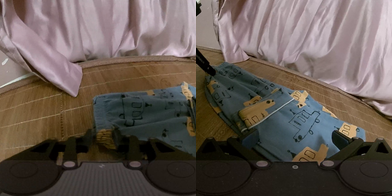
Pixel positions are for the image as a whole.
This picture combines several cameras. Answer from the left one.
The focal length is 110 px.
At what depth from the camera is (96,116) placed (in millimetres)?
174

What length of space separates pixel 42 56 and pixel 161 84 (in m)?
0.29

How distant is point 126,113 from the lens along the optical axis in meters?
0.18

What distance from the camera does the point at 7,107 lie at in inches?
9.34

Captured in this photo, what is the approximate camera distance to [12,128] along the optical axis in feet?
0.60

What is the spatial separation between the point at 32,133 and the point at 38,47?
167mm

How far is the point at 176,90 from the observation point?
0.23 m

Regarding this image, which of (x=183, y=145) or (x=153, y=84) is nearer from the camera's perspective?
(x=183, y=145)

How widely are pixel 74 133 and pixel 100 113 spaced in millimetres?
56

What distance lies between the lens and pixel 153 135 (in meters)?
0.15

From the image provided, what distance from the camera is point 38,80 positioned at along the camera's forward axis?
0.31 metres

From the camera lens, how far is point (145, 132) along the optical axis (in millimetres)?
155

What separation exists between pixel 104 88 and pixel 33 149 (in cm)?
21.1

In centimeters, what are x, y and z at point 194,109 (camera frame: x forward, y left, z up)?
(16.0, -19.3, -2.0)

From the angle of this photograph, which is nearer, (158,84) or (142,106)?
(142,106)

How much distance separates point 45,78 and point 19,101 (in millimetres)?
126

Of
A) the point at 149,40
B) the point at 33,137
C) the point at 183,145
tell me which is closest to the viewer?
the point at 183,145

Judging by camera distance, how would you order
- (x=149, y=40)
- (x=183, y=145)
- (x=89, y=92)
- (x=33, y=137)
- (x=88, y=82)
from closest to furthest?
(x=183, y=145) < (x=33, y=137) < (x=89, y=92) < (x=88, y=82) < (x=149, y=40)

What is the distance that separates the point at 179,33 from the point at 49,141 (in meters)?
0.58

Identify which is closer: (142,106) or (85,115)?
(142,106)

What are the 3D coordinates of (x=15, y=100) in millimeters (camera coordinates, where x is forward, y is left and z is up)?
(255, 238, -3)

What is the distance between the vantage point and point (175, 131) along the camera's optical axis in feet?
0.49

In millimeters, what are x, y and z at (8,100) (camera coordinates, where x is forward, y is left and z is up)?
(258, 275, -4)
